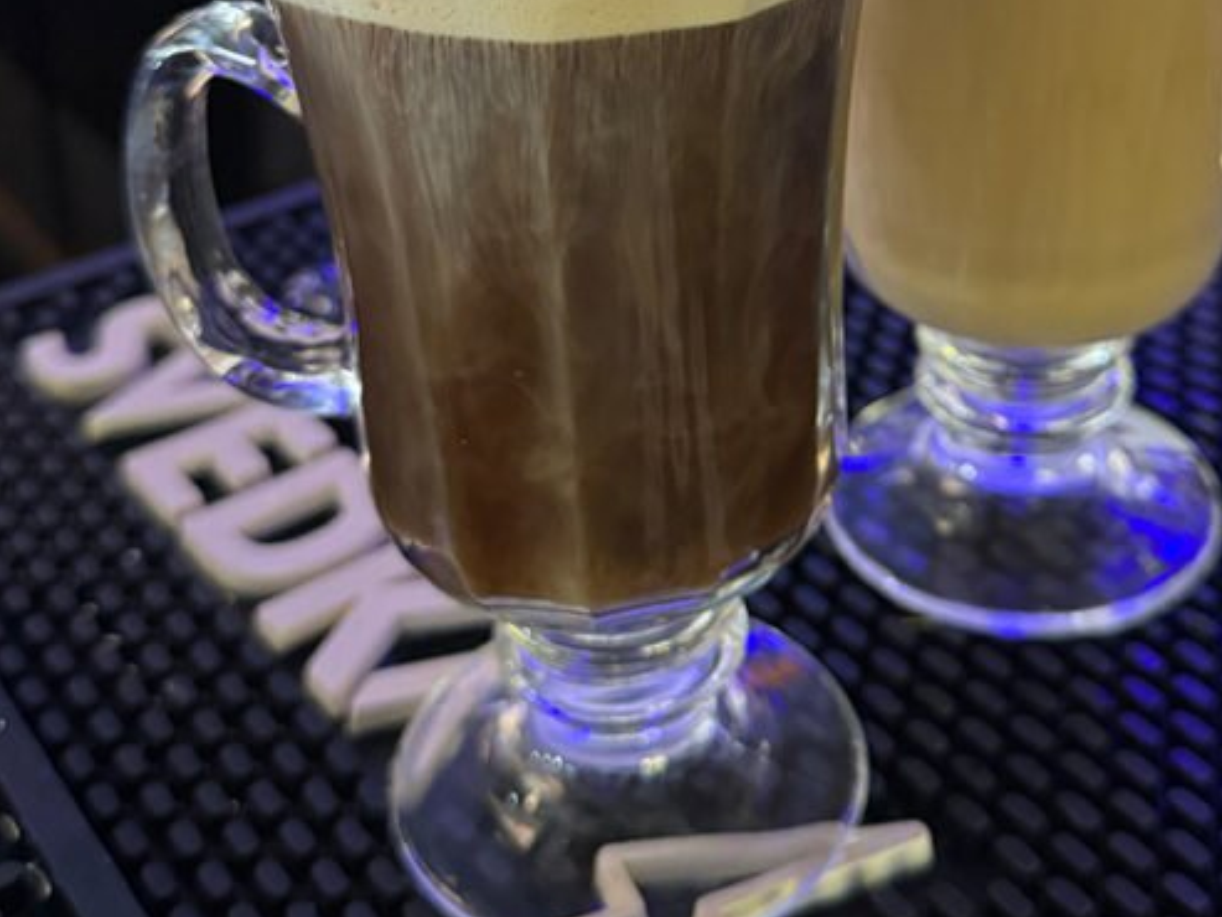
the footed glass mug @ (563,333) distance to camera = 387 mm.
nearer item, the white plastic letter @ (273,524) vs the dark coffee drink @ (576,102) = The dark coffee drink.
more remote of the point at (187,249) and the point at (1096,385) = The point at (1096,385).
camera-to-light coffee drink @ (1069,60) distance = 440 mm.
